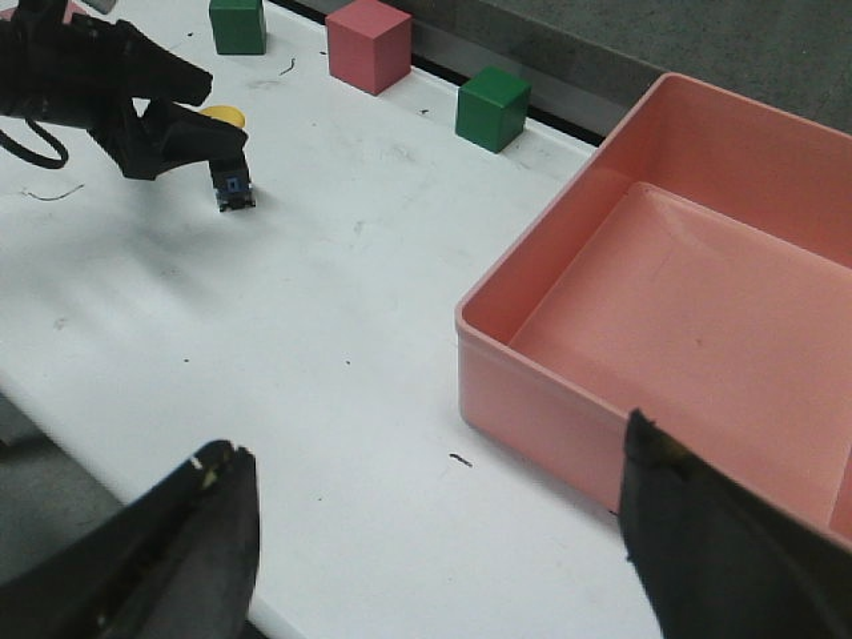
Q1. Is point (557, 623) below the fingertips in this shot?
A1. Yes.

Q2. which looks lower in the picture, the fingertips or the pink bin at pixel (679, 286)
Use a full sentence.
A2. The fingertips are lower in the picture.

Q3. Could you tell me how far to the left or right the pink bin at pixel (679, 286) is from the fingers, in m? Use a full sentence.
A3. Lining my fingers up with the pink bin at pixel (679, 286) takes a sideways move of 0.192 metres to the right.

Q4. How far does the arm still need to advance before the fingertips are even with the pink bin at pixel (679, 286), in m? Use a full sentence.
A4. The gripper's remaining advance to be level with the pink bin at pixel (679, 286) is 0.382 metres.

